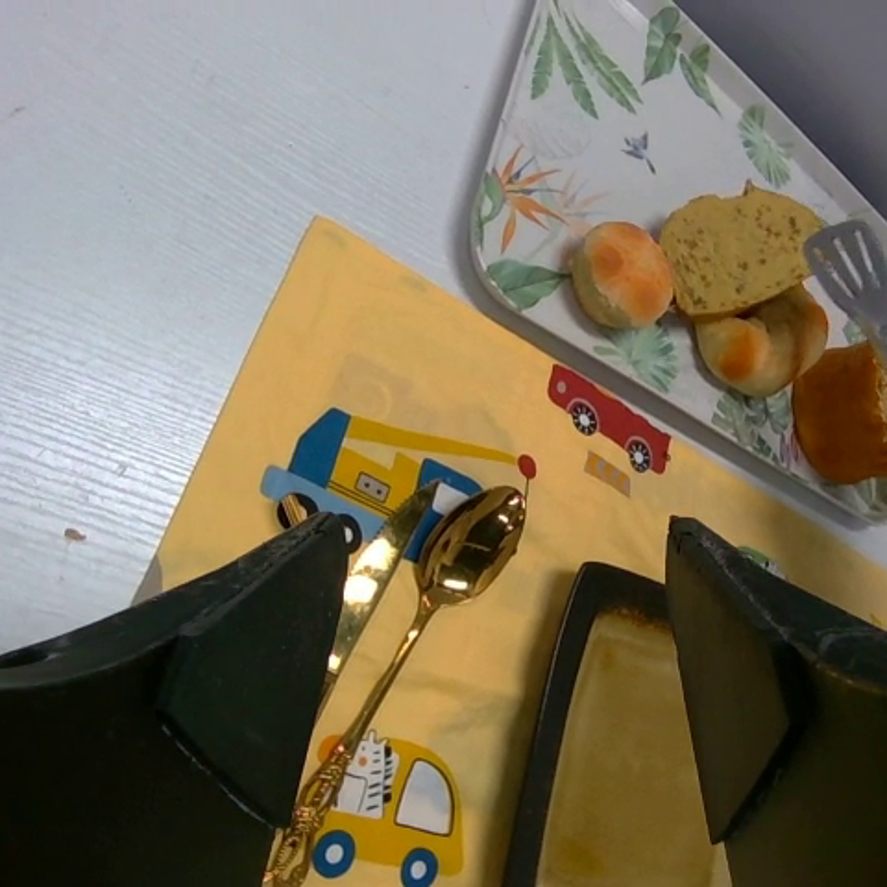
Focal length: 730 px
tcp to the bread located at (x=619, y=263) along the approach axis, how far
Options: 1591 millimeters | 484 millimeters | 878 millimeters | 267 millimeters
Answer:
267 millimeters
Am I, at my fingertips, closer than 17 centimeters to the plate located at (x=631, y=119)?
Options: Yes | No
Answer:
No
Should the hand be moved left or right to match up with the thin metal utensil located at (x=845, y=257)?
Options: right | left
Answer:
right
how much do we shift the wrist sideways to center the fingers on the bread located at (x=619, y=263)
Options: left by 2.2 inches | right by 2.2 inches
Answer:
right by 2.2 inches
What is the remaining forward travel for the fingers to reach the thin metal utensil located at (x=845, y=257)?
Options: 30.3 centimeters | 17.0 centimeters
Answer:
30.3 centimeters
